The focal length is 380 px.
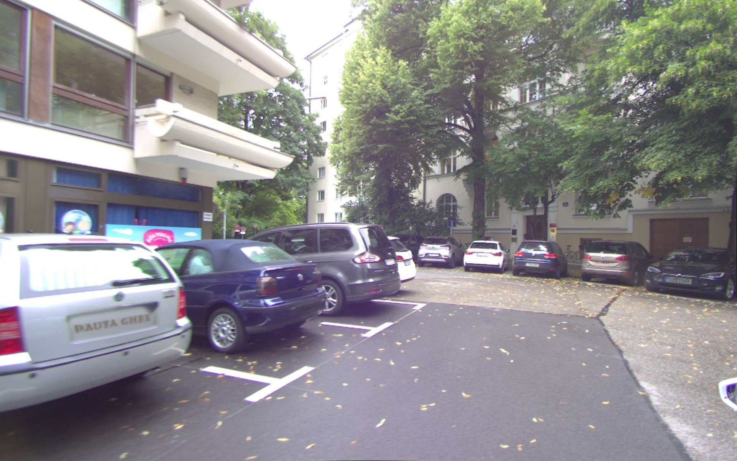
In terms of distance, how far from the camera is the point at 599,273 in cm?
1375

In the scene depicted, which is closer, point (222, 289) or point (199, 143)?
point (222, 289)

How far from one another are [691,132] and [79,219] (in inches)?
608

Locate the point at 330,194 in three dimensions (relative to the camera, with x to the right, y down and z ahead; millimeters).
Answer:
(-4844, -4392, 45049)

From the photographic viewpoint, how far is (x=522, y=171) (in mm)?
18782

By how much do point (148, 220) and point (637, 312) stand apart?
37.4ft

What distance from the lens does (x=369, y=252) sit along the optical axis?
23.2 feet

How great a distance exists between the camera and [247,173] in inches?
443

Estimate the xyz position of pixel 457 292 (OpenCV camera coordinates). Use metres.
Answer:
(2.24, 1.48, 9.80)

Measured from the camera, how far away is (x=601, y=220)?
73.8 ft

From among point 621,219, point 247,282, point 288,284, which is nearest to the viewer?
point 247,282

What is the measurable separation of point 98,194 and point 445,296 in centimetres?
828

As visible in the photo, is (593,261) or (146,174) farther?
(593,261)

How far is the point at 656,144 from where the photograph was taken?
34.9 feet

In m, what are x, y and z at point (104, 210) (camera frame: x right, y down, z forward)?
(-6.15, -0.51, 8.73)

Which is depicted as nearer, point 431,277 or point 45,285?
point 45,285

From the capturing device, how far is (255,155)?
10723mm

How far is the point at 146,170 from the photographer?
9401 millimetres

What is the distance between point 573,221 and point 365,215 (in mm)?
14560

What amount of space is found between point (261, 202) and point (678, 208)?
40310 mm

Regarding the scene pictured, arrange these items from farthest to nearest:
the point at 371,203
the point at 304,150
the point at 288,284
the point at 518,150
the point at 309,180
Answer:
the point at 304,150 > the point at 309,180 > the point at 371,203 > the point at 518,150 > the point at 288,284

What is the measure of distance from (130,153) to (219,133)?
2075 millimetres

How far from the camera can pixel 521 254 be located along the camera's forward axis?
15164 millimetres
